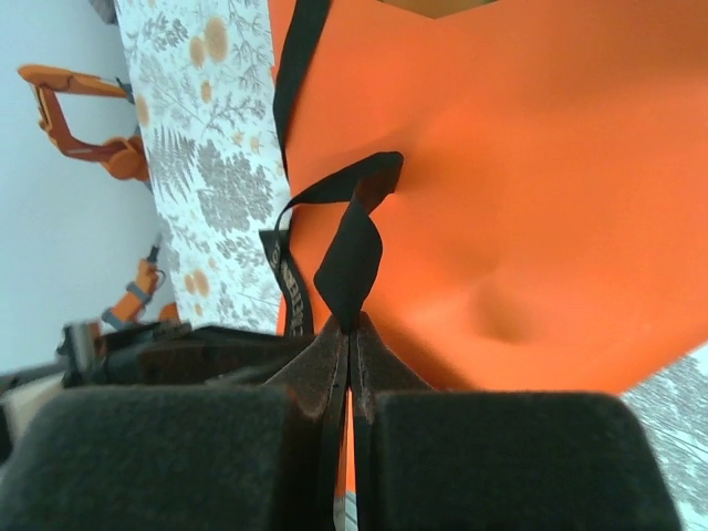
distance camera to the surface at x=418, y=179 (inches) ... 9.2
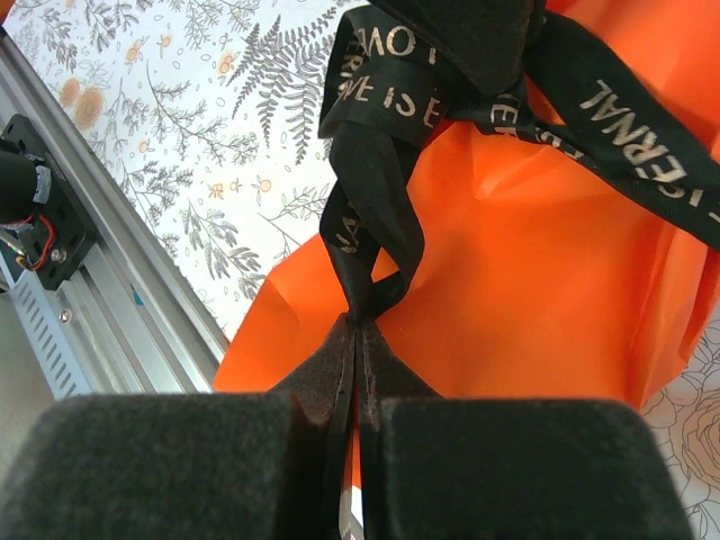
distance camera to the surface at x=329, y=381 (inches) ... 3.5
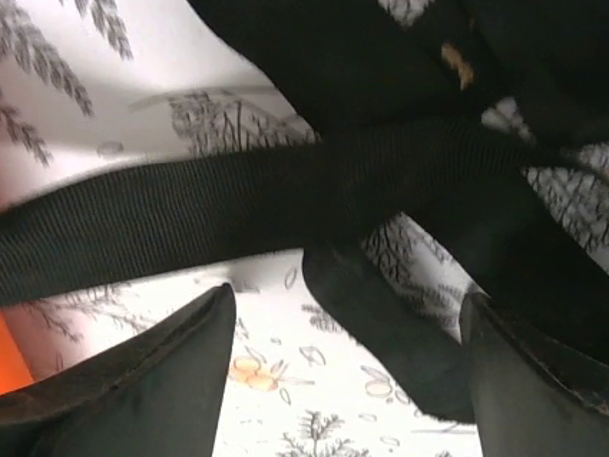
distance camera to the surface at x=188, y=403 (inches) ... 4.4
